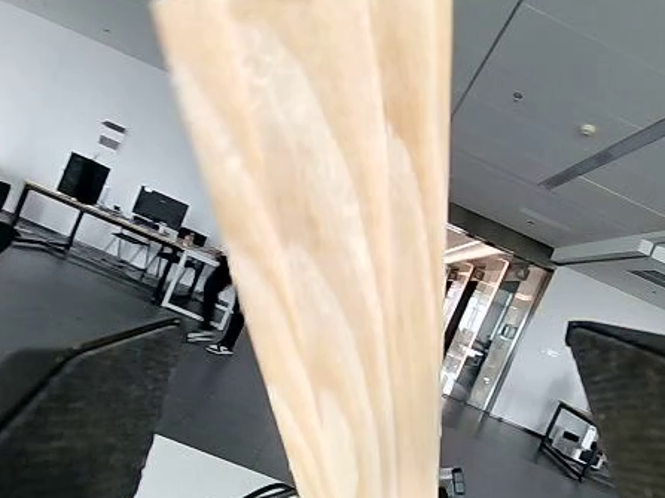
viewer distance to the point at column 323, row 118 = 7.0 centimetres
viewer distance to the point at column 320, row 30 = 6.6 centimetres
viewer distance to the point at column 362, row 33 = 6.7 centimetres
